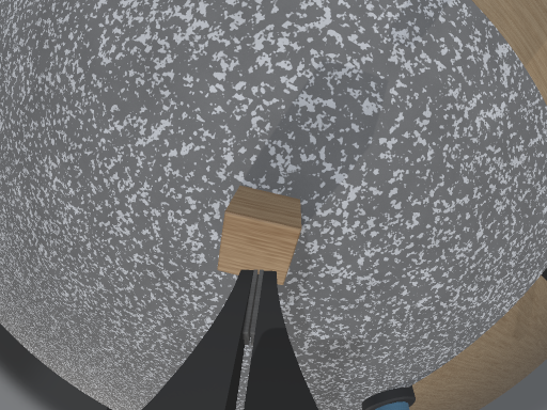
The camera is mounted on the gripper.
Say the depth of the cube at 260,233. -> 13.3 cm
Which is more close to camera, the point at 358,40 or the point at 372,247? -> The point at 358,40
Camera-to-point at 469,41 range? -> 10.9 cm
